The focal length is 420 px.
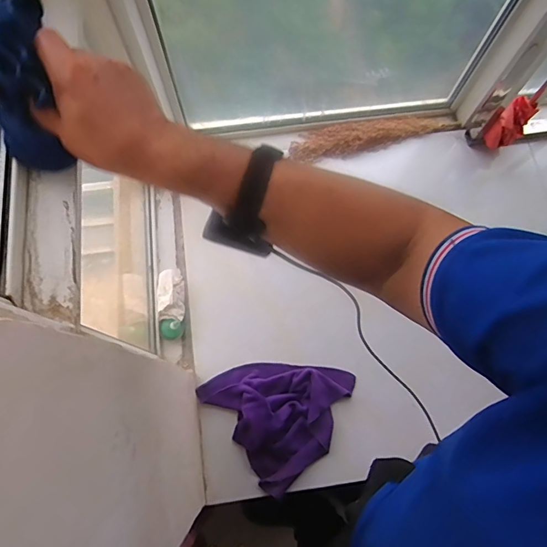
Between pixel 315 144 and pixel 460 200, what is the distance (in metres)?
0.424

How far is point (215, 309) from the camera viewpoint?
0.825m

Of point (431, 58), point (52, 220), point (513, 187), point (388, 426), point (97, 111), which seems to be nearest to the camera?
point (97, 111)

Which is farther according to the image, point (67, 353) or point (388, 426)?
point (388, 426)

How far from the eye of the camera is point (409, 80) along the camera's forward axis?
94.1 cm

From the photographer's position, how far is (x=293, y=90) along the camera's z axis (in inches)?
36.53

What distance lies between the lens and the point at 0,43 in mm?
315

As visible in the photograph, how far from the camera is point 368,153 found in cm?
96.2

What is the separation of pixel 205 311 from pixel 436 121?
2.308 ft

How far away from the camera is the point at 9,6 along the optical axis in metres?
0.328

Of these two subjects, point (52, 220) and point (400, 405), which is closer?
point (52, 220)

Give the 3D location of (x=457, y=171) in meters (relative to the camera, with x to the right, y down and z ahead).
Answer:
(0.454, -0.253, 1.028)

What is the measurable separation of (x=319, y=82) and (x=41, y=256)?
794 millimetres

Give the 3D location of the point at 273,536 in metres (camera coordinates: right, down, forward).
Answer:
(0.001, 0.836, 1.328)

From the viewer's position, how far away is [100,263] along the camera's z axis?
1596mm

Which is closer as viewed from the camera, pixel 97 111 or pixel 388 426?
pixel 97 111

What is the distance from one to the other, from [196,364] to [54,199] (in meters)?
0.497

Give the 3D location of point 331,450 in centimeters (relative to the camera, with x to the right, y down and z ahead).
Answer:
(10.6, 32.4, 76.4)

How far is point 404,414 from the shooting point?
0.776m

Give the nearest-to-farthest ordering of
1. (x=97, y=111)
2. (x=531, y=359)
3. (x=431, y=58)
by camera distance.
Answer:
1. (x=531, y=359)
2. (x=97, y=111)
3. (x=431, y=58)

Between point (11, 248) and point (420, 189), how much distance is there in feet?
3.010

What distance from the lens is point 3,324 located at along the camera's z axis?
20.6cm

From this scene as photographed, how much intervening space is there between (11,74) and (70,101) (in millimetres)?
43
